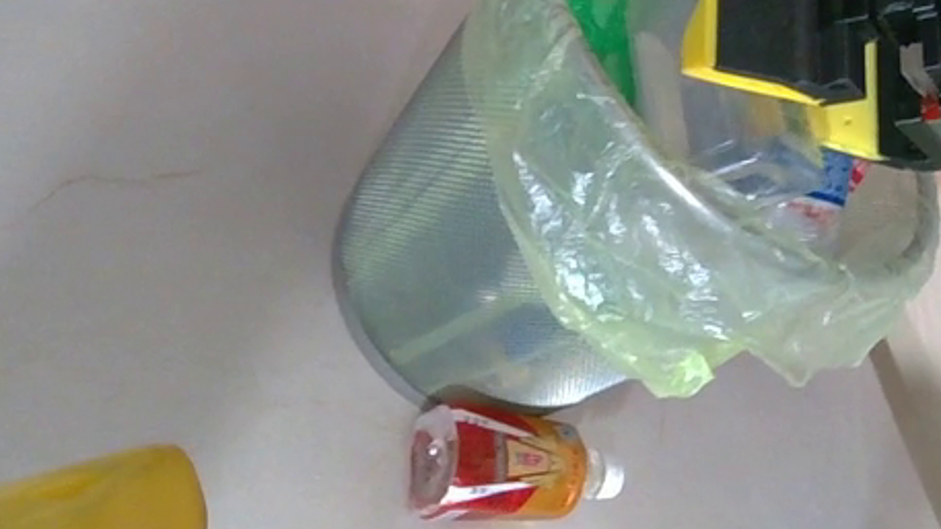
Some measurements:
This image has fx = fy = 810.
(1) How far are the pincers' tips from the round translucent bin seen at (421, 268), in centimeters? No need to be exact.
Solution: 36 centimeters
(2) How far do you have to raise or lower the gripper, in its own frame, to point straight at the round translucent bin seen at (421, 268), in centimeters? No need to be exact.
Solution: down: 16 centimeters
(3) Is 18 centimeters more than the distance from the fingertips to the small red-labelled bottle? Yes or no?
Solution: no
